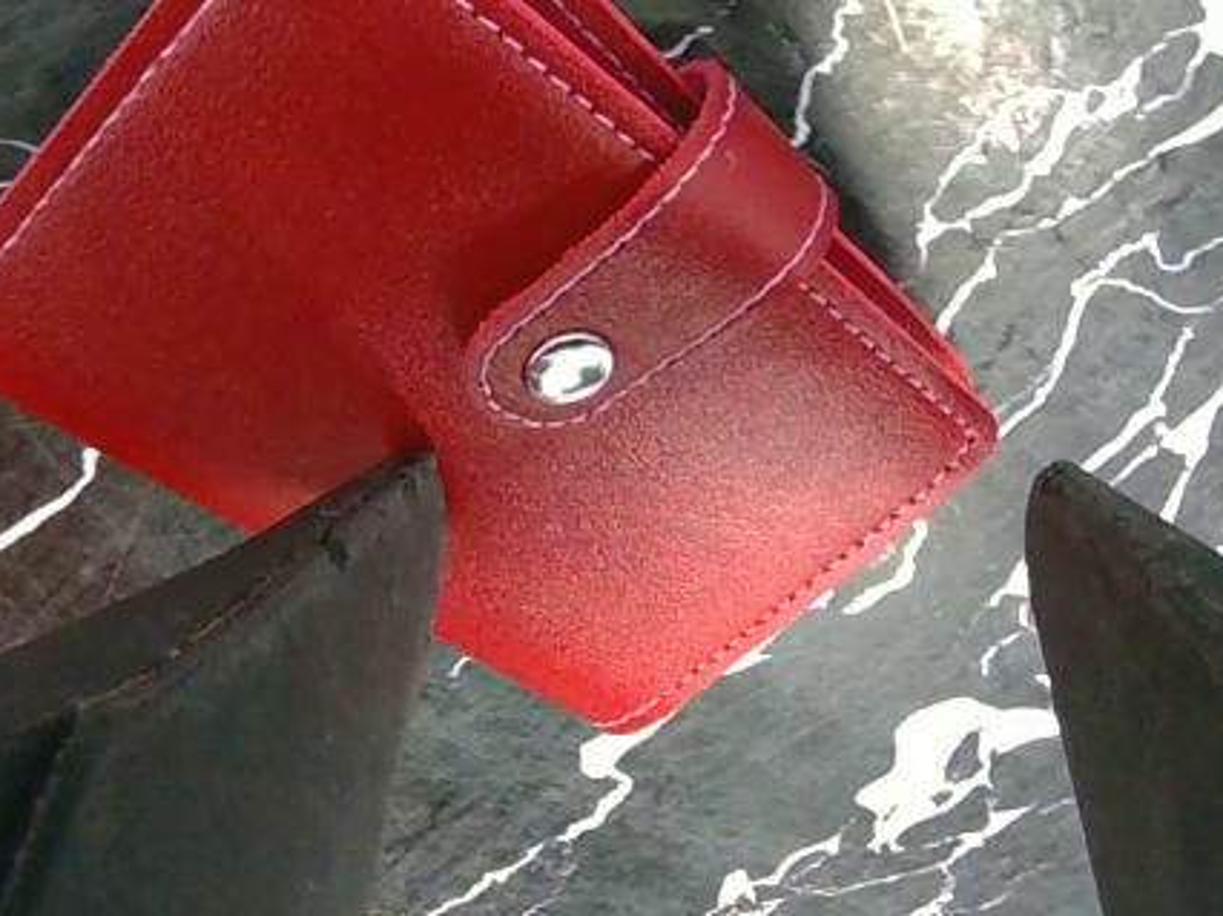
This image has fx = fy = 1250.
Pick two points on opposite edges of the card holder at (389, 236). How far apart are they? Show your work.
True size ~ 9.9 cm
Edge pixels: (122, 45), (817, 596)
Apparent size = sqrt((817 - 122)**2 + (596 - 45)**2) = 887 px
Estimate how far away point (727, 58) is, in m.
0.144
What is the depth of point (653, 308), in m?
0.126
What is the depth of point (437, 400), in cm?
13.2
